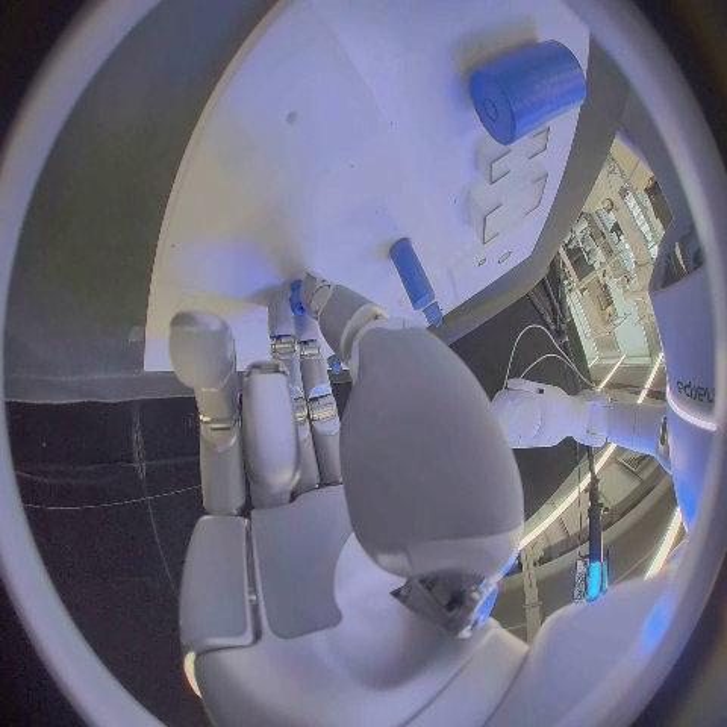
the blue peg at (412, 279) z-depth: 12 cm
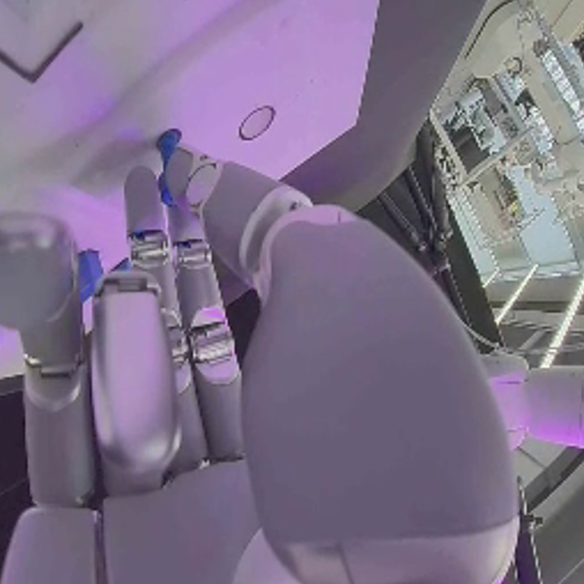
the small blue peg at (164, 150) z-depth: 12 cm
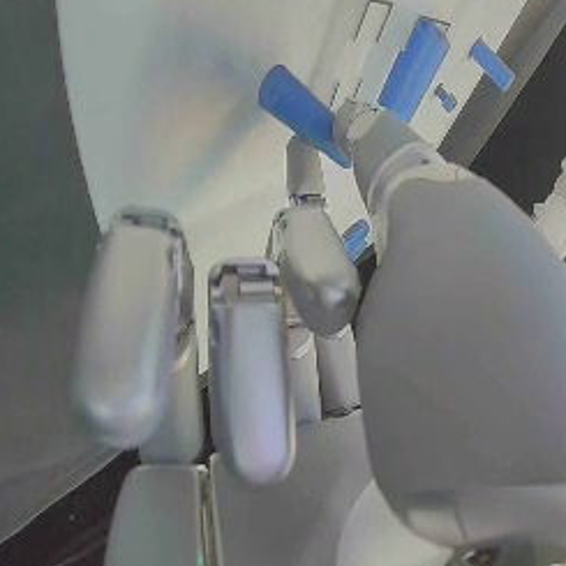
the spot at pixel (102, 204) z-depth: 12 cm
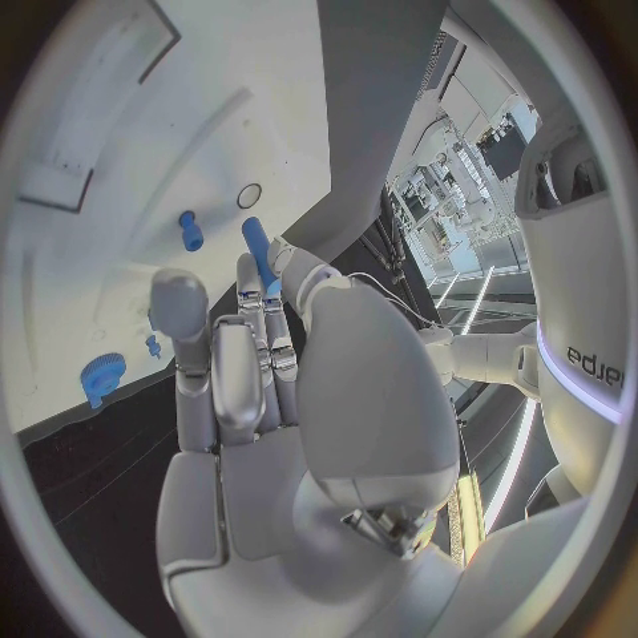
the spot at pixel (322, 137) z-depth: 13 cm
